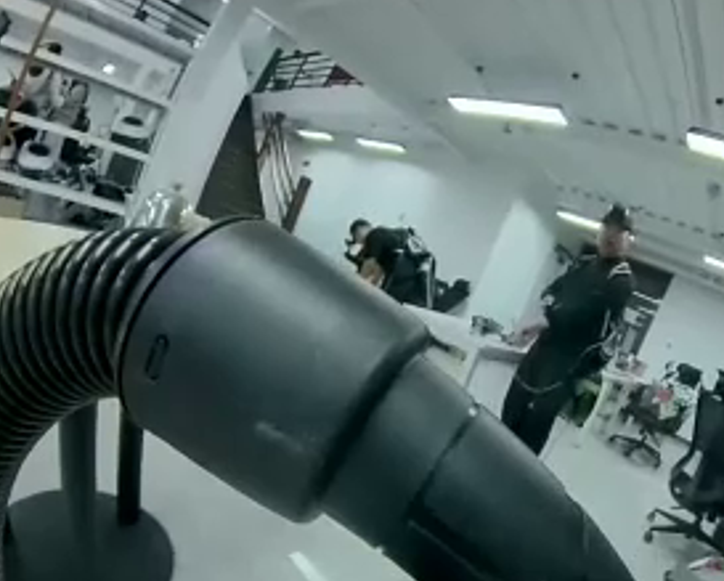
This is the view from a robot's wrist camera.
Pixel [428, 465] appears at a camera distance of 7.5 cm.
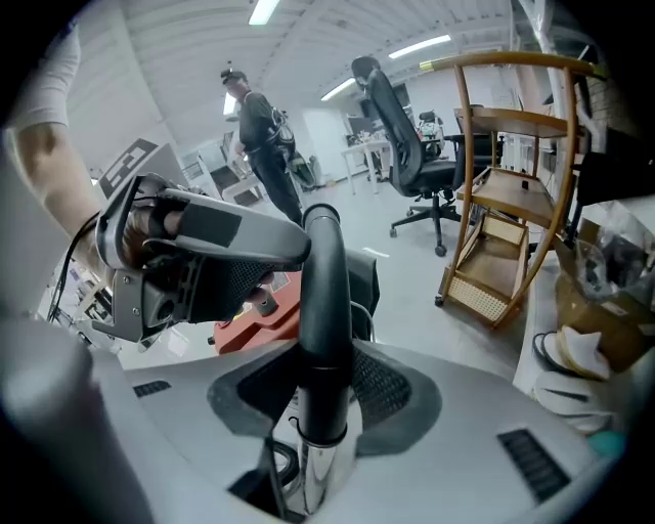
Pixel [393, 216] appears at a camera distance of 137.1 cm.
